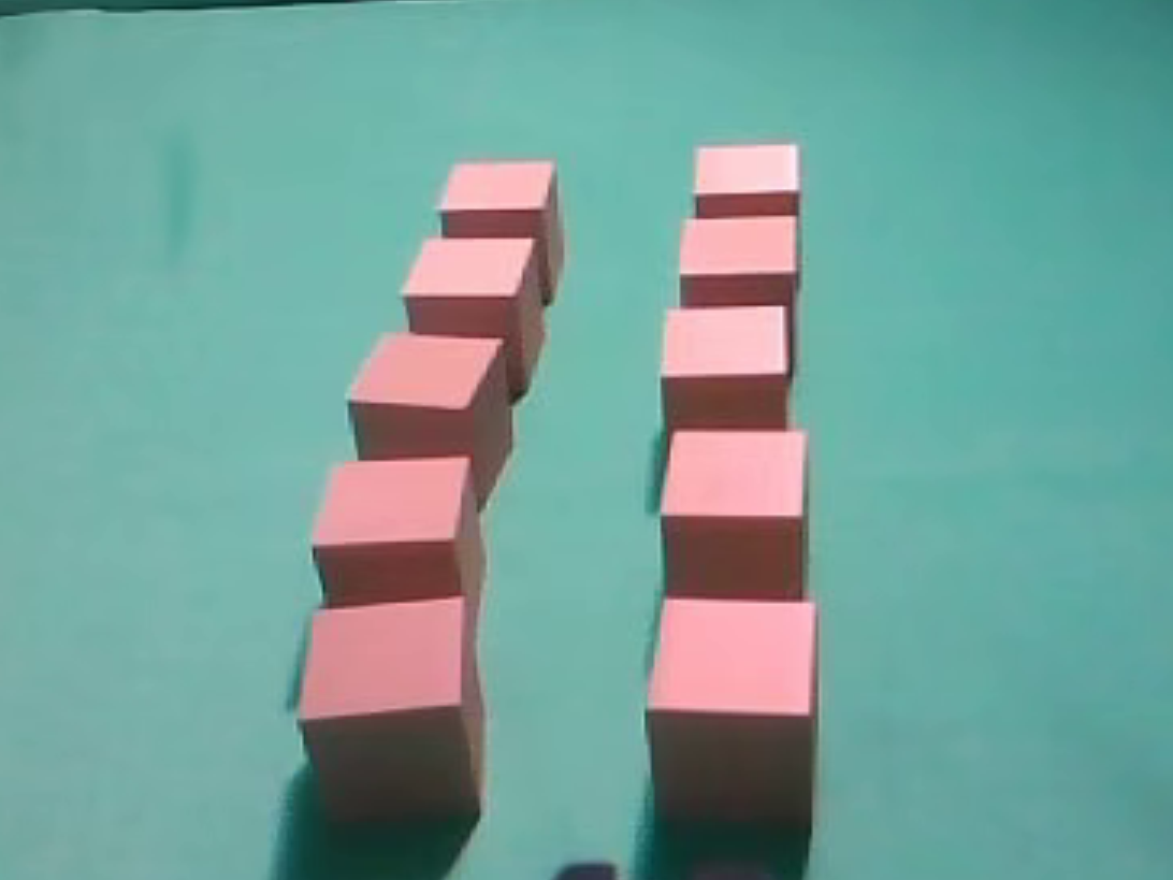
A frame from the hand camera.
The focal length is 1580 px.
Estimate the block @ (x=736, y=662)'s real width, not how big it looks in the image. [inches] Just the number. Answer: 1.2
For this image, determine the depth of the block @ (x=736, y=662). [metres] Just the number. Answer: 0.285
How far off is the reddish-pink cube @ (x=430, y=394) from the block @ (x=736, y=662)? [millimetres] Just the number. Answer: 118
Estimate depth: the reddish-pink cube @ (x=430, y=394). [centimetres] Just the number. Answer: 36.6
